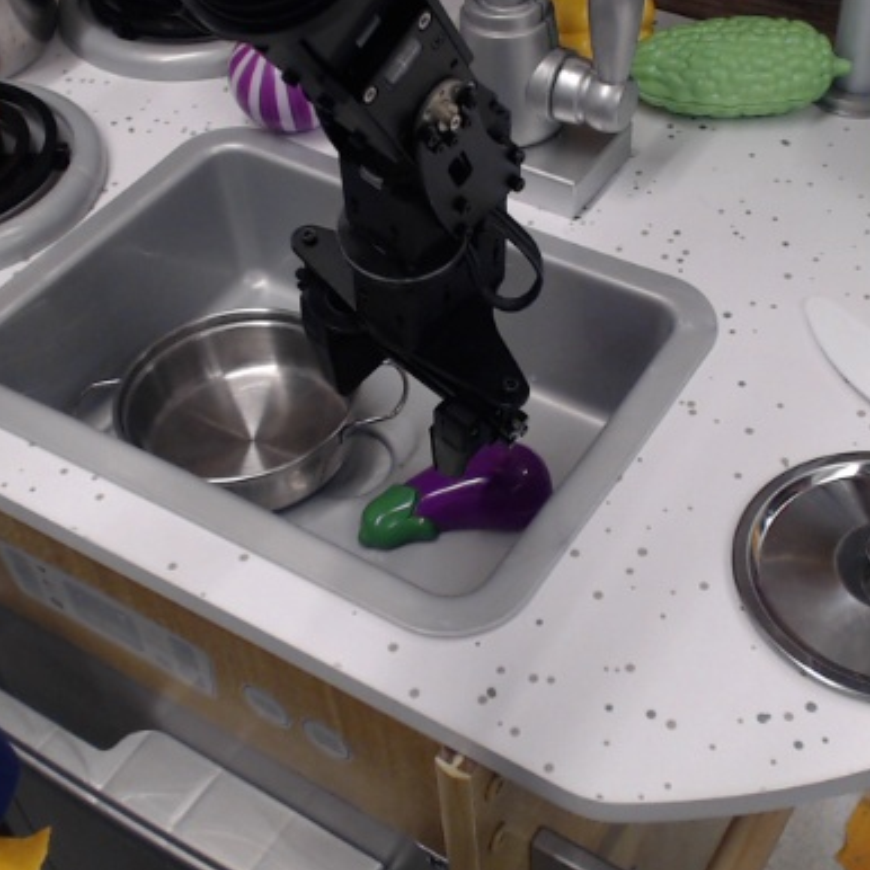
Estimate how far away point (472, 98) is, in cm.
35.7
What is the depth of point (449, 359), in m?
0.445
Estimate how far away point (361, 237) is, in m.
0.413
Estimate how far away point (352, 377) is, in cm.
51.2
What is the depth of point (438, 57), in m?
0.338
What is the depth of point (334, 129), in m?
0.391
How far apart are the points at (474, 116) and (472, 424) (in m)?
0.121
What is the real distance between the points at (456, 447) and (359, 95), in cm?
16.5
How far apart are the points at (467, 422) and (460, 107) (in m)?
0.124
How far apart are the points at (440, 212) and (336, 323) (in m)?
0.109
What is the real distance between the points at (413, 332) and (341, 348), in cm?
6.3
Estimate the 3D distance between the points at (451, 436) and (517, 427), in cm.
2.3
